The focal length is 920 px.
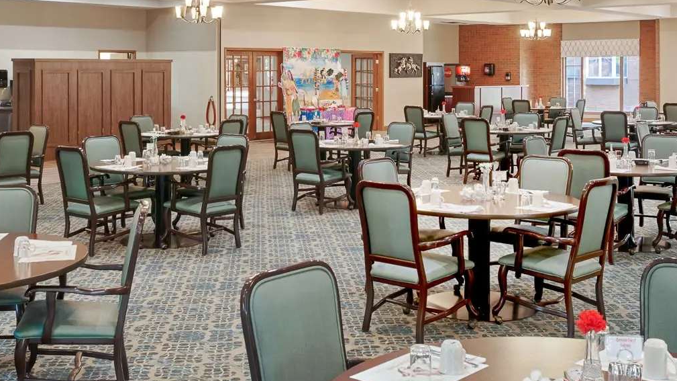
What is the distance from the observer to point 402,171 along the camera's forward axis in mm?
13797

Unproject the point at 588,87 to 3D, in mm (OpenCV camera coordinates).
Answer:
(6691, -2738, 24839)

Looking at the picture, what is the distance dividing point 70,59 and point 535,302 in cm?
1199

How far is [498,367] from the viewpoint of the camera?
2.65 m

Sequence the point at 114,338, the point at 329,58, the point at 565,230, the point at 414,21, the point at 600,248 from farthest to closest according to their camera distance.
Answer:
the point at 329,58 → the point at 414,21 → the point at 565,230 → the point at 600,248 → the point at 114,338

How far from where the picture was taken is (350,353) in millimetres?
5134

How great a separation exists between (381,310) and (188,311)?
1284mm

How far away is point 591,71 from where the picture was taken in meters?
24.7

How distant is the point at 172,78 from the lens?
61.7 ft

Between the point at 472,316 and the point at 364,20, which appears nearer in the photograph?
the point at 472,316

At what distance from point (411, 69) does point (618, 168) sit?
15.6 metres

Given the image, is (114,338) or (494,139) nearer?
(114,338)

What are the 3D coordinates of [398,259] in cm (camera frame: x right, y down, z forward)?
(34, 39, 519)

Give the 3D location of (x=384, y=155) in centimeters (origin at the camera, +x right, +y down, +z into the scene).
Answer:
(68, -52, 1389)

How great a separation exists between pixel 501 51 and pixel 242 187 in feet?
58.2

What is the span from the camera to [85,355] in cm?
444

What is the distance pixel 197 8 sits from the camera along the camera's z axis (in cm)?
1366

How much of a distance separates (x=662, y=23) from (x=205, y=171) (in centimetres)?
1736

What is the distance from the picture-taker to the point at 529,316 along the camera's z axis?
5.93 meters

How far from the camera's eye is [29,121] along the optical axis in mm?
15977

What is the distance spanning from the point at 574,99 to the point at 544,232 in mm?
18855

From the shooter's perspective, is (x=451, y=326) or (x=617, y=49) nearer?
(x=451, y=326)

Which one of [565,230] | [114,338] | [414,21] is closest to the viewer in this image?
[114,338]
